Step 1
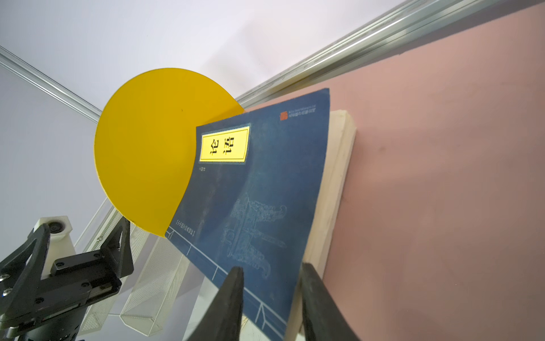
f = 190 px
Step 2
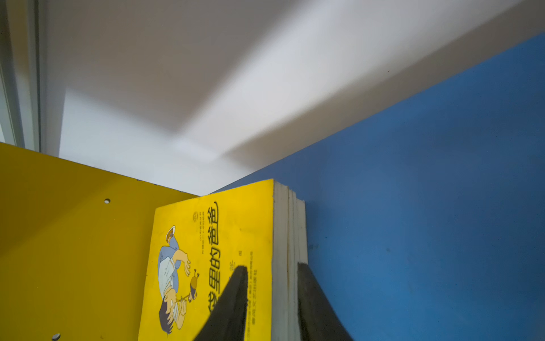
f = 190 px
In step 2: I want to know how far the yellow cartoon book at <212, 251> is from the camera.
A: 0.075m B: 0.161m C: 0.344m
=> B
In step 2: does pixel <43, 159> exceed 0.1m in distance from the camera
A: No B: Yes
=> B
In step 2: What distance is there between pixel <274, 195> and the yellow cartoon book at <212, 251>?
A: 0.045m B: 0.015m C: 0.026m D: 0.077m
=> D
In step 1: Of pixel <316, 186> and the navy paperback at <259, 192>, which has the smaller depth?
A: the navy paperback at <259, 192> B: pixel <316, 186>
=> B
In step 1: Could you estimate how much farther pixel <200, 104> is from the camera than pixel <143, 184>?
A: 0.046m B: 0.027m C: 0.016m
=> A
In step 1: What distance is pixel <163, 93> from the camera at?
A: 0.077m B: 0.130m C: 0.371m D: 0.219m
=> D
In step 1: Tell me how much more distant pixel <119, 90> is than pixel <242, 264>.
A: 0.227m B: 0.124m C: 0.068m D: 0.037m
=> C
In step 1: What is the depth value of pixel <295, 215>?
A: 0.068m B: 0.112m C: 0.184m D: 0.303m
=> B
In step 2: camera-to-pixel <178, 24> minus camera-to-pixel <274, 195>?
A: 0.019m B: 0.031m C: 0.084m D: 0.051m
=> D
